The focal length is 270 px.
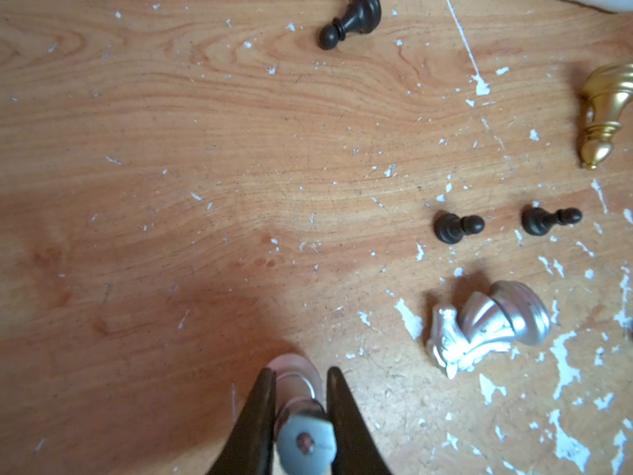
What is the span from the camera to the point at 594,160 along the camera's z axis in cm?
17.3

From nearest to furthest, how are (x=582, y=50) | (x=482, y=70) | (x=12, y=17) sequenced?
(x=12, y=17) < (x=482, y=70) < (x=582, y=50)

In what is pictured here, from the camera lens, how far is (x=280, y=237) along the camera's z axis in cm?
12.8

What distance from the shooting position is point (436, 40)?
0.16 meters

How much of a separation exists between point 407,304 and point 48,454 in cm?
16.2

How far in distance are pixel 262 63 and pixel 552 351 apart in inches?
8.46

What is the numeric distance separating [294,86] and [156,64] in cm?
6.9

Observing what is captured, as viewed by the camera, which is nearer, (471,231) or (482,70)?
(471,231)

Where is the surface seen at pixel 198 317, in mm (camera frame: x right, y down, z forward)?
(-53, 33, 116)

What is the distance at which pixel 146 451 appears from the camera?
106 mm

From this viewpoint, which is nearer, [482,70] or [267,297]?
[267,297]

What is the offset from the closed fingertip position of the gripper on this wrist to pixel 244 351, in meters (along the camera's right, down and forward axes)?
(-0.026, 0.000, 0.022)

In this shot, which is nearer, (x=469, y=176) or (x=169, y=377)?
(x=169, y=377)

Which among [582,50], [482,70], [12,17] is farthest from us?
[582,50]

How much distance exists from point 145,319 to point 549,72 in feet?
0.89

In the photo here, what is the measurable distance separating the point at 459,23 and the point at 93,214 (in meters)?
0.23

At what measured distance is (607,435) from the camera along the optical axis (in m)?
0.16

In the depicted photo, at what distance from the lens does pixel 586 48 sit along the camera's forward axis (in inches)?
7.61

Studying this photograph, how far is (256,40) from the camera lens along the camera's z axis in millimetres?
137

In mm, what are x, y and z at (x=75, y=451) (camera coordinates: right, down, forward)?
(-94, 78, 100)

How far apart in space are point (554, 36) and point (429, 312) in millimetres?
198

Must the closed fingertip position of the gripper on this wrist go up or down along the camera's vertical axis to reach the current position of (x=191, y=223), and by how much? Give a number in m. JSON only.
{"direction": "up", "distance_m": 0.054}

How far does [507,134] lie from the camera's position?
0.552 feet

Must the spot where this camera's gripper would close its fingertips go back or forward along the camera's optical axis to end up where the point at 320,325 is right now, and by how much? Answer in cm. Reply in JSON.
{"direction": "forward", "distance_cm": 3.2}

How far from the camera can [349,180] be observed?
0.460 feet

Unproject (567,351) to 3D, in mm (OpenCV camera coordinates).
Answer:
(139, 59, 160)

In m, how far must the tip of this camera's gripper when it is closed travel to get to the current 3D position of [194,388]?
0.05
